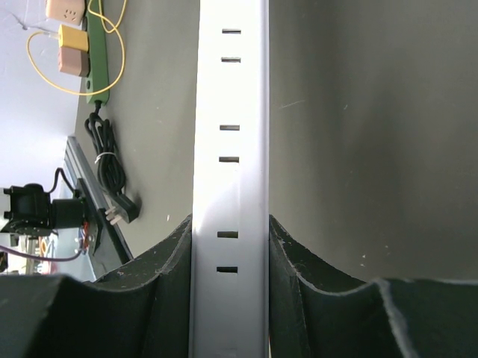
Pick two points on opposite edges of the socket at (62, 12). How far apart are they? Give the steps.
Physical size ≈ 6.8 cm
Edge pixels: (45, 12), (84, 12)
Size in pixels = 84 - 45 = 39 px
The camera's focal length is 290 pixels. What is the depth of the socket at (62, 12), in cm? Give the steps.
Depth = focal length · physical size / size in pixels = 290 · 6.8 / 39 = 50.6 cm
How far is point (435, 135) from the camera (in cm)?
14.4
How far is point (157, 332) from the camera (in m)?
0.07
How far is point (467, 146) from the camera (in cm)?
13.4
